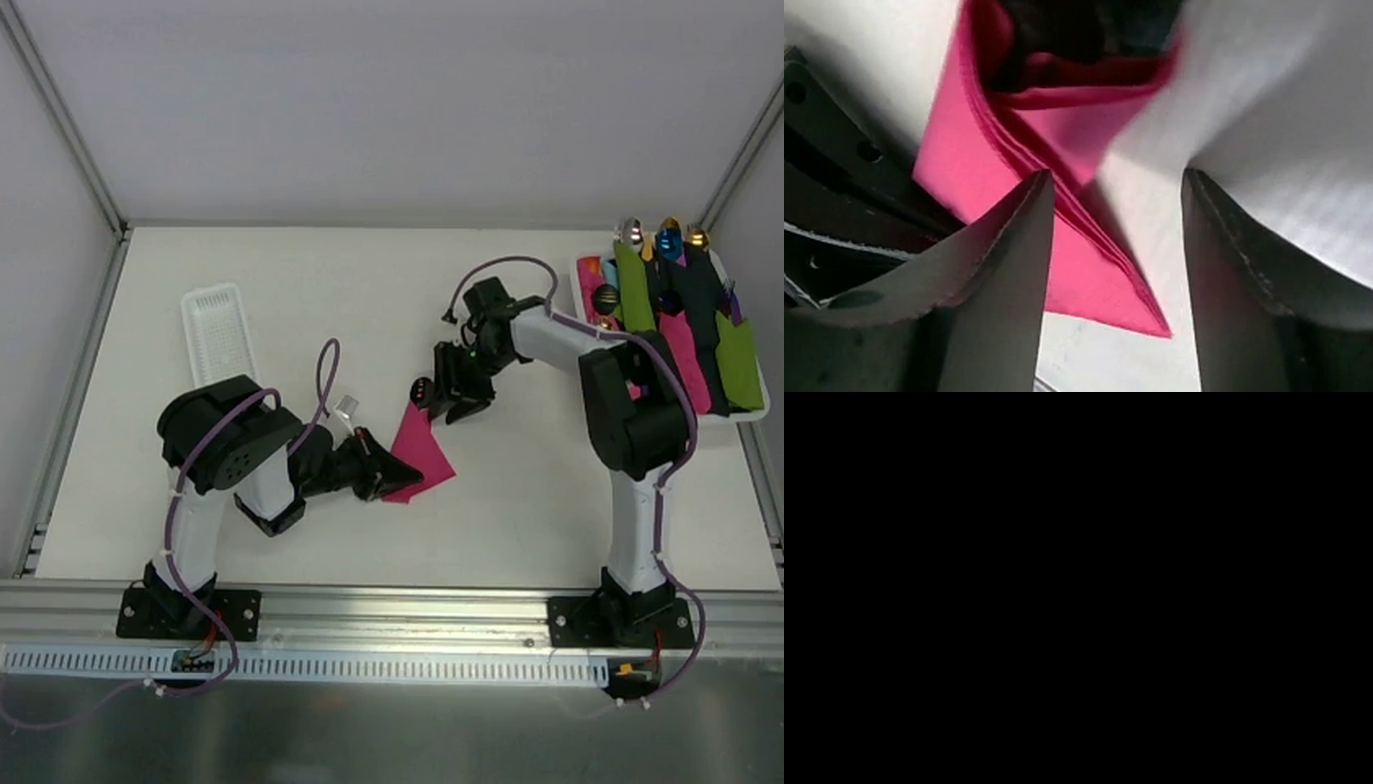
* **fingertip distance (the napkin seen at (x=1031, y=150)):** 1.0 inches
